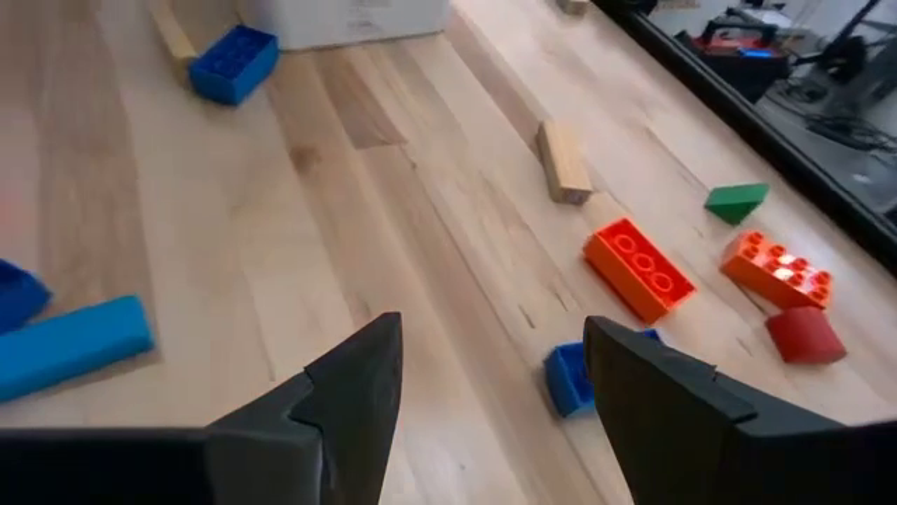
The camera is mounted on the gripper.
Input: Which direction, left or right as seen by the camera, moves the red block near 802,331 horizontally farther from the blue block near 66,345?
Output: right
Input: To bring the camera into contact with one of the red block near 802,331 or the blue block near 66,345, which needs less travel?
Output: the blue block
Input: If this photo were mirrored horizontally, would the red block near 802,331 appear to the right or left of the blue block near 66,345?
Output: left
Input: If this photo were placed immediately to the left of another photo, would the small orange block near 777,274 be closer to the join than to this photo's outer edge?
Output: yes
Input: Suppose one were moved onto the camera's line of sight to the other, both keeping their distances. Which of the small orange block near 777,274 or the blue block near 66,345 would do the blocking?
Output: the blue block
